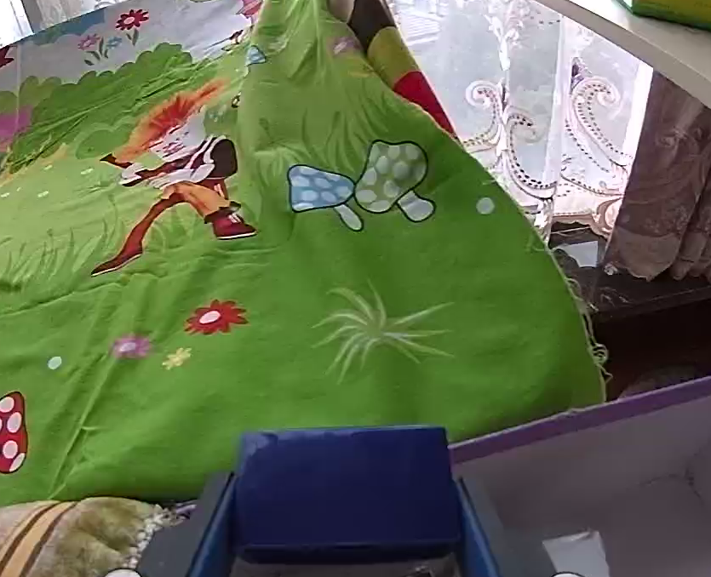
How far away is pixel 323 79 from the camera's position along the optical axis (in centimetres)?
37.2

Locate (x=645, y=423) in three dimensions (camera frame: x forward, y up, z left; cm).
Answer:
(21.2, -5.9, -13.6)

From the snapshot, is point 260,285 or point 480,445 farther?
point 260,285

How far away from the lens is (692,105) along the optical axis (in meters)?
0.673

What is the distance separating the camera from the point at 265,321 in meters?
0.276

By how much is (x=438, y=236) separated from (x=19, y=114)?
1.874ft

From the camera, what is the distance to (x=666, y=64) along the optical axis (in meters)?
0.293

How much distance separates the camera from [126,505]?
0.193m

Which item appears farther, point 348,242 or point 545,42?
point 545,42

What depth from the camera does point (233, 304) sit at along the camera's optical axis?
0.288 m

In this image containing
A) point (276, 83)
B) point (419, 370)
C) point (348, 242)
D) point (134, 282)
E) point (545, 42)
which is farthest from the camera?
point (545, 42)

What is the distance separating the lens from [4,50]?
1.812 feet

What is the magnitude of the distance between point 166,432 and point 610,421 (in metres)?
0.199

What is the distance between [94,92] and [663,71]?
0.578m

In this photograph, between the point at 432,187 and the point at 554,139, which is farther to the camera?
the point at 554,139

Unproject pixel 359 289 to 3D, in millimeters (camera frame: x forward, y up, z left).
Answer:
(263, -1, -2)

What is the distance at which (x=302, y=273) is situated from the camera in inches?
11.58

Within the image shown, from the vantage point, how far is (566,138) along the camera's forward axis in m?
0.859

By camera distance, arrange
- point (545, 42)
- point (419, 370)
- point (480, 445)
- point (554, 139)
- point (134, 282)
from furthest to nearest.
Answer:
point (554, 139) → point (545, 42) → point (134, 282) → point (419, 370) → point (480, 445)

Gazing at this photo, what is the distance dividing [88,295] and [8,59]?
0.503 meters

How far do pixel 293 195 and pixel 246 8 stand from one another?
1.239ft

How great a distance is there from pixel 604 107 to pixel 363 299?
772mm

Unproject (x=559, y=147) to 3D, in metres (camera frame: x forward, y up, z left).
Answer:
(0.780, 0.233, -0.325)
